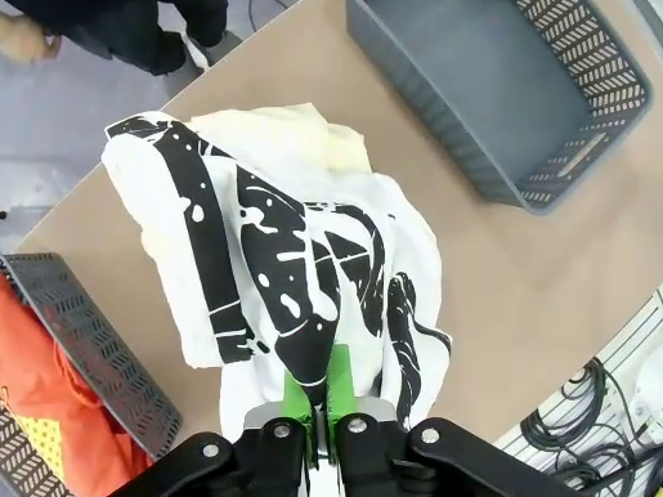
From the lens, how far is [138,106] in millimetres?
1342

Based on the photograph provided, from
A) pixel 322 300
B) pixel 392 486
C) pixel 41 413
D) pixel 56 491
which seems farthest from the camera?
pixel 56 491

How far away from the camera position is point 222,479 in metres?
0.092

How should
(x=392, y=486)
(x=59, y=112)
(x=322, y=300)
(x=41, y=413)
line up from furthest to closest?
(x=59, y=112)
(x=41, y=413)
(x=322, y=300)
(x=392, y=486)

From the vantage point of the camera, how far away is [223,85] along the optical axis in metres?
0.508

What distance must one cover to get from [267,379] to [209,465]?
55 mm

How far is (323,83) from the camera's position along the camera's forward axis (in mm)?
513

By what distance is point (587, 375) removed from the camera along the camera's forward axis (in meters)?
0.704

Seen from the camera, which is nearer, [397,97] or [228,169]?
[228,169]

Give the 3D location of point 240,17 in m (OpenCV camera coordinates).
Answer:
(-0.281, -0.732, 1.331)

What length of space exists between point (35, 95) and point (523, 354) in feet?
5.315

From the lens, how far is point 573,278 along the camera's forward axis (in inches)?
21.53

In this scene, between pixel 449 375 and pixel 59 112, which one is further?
pixel 59 112

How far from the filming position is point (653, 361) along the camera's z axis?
69.3 centimetres

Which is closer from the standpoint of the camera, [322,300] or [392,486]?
[392,486]

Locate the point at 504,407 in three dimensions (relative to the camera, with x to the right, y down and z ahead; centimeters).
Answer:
(22.8, 20.8, 56.0)

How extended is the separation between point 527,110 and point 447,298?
249 millimetres

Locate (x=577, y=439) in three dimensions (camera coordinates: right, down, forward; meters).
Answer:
(0.447, 0.344, 0.711)

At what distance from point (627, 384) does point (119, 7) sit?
3.568ft

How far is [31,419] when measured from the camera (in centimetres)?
40.6

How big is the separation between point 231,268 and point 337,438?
56mm

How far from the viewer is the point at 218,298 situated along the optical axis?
131 mm

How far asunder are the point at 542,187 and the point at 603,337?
0.257 meters
